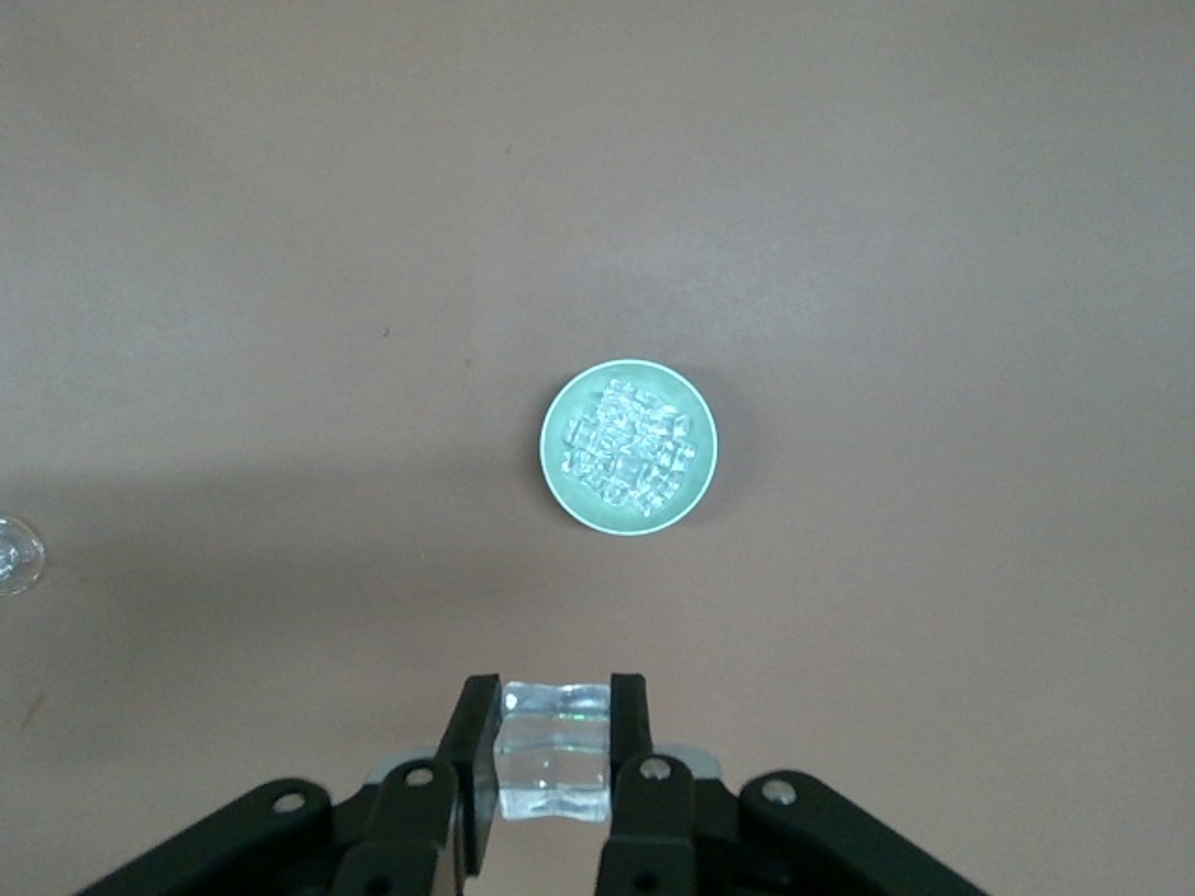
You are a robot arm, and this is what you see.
Tell me the distance from the camera to the green bowl. Measure in cm.

Seen from the camera, the green bowl lies at a depth of 57.5 cm.

Quick check: width of the green bowl (cm)?

Width-wise, the green bowl comes in at 13.6 cm.

